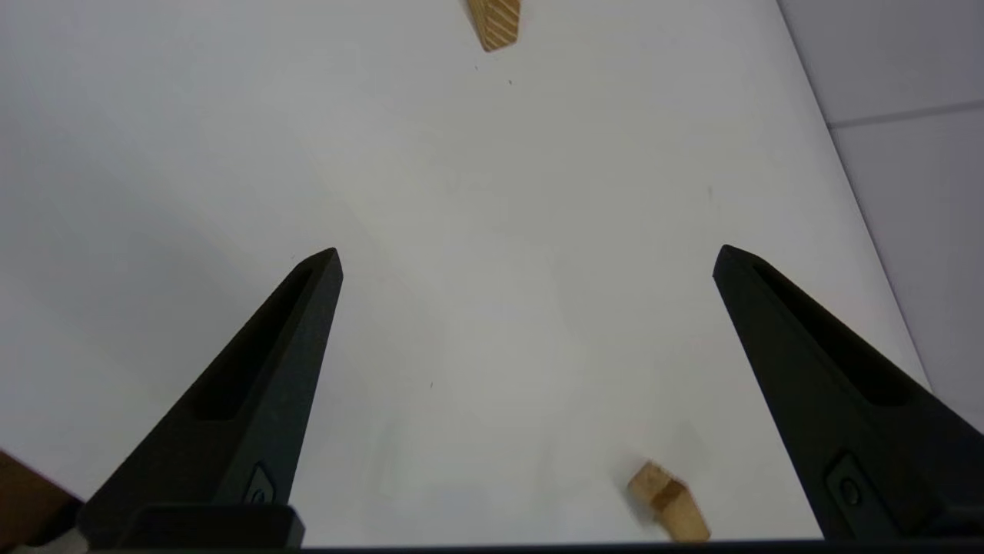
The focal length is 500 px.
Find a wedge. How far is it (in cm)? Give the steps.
Pixel: (669, 504)
Edges: (656, 521), (689, 489)
Size in pixels = sqrt((689 - 656)^2 + (521 - 489)^2) = 46 px
Physical size ≈ 3.7 cm
Distance from the camera = focal length * physical size / size in pixels = 500 * 3.7 / 46 = 40.2 cm
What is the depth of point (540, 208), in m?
0.354
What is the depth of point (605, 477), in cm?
41.3
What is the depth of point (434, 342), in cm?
33.4
